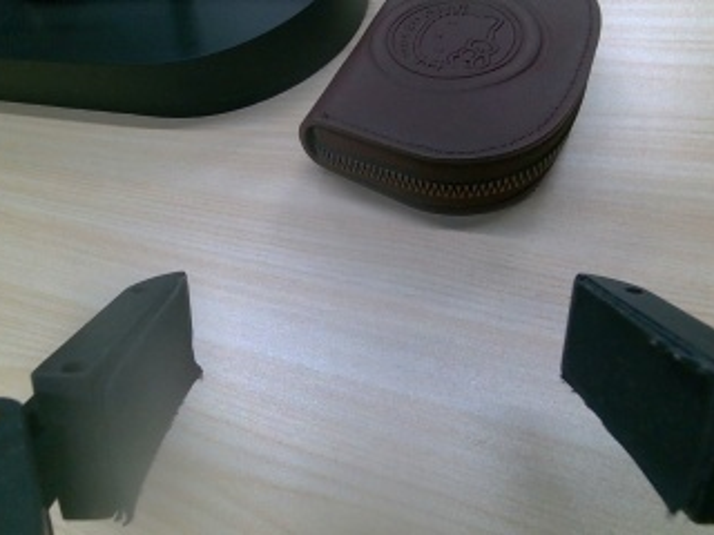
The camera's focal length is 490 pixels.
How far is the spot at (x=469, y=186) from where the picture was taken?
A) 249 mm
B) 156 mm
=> B
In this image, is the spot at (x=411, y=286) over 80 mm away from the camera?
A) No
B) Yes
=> B
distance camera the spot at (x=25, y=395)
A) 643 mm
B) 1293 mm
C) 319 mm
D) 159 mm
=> D
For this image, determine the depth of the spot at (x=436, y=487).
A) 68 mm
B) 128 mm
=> B
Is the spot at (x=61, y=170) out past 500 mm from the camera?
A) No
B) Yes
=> A
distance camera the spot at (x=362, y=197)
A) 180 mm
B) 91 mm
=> A
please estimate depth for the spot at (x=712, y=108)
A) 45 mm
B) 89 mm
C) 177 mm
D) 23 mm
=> C
